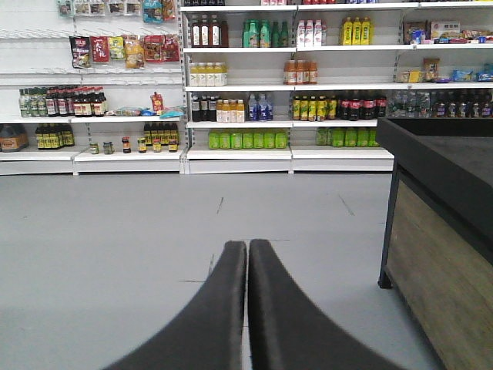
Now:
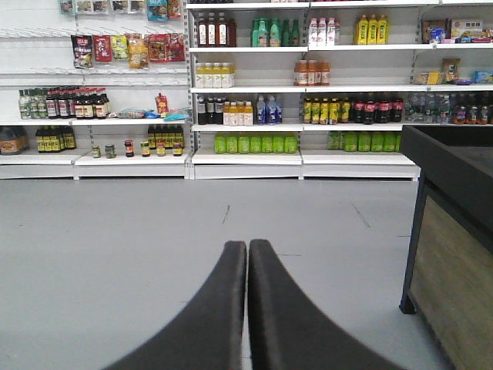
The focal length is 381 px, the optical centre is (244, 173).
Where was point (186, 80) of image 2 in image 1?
[180, 79]
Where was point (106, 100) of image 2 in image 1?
[104, 99]
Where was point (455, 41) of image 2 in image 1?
[434, 41]
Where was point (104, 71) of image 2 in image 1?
[101, 71]
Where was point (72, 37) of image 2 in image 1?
[70, 38]
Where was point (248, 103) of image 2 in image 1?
[240, 101]
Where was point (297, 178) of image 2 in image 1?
[287, 172]
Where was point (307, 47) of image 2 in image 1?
[296, 47]
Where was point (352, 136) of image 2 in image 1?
[339, 131]
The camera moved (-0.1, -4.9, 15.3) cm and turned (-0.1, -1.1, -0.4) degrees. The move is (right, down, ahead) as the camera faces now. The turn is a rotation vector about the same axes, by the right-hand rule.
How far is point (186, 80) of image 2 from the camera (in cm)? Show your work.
Match in image 1: (180, 79)
Lens distortion: small
With the camera's turn undone = (180, 79) rotated by (0.1, 1.1, 0.4) degrees = (188, 78)
Shift in x = 188 - 186 = 2 px, too small to triangulate
Depth by eye ≈ 324.5 cm
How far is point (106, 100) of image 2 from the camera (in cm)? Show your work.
Match in image 1: (104, 99)
Lens distortion: small
With the camera's turn undone = (104, 99) rotated by (0.1, 1.1, 0.4) degrees = (113, 98)
Shift in x = 113 - 106 = 7 px, too small to triangulate
Depth by eye ≈ 315.9 cm
